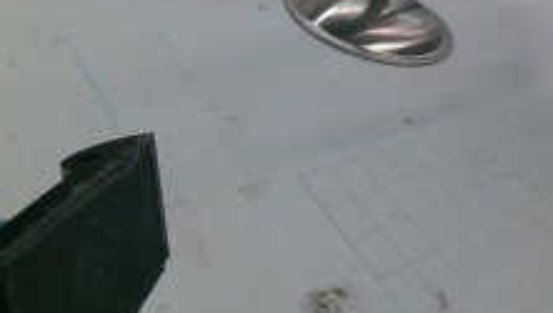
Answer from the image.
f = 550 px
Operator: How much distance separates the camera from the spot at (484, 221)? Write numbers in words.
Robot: Twenty-nine centimetres
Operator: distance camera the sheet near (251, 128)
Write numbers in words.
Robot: Thirty-two centimetres
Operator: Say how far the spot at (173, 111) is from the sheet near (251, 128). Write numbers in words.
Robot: Four centimetres
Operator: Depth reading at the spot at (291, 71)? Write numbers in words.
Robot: Thirty-seven centimetres
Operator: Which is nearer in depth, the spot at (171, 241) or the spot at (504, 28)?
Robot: The spot at (171, 241)
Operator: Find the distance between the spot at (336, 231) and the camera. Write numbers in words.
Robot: Twenty-seven centimetres
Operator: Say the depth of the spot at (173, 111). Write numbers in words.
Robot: Thirty-two centimetres
